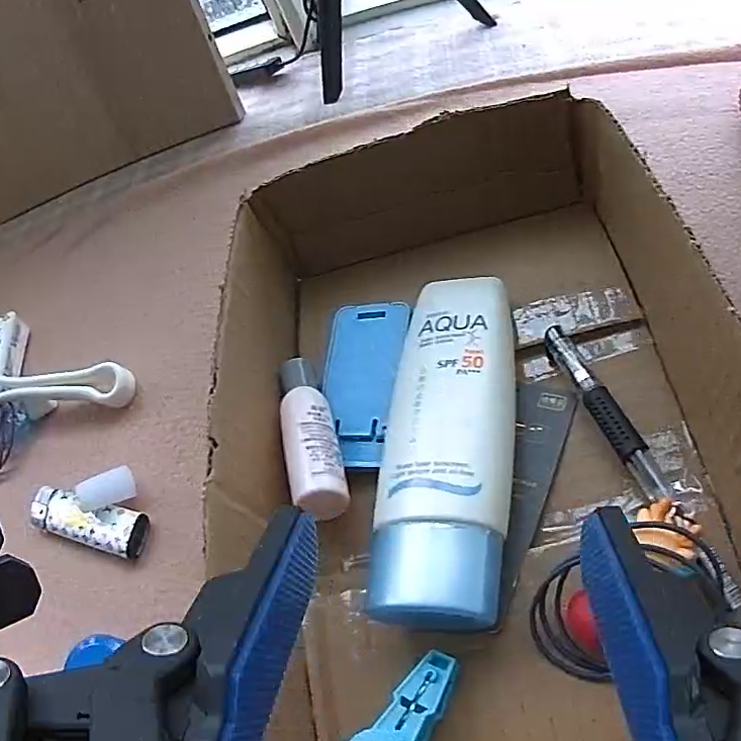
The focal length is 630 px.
the sunscreen tube physical width: 4.3 centimeters
the sunscreen tube camera depth: 21.3 centimeters
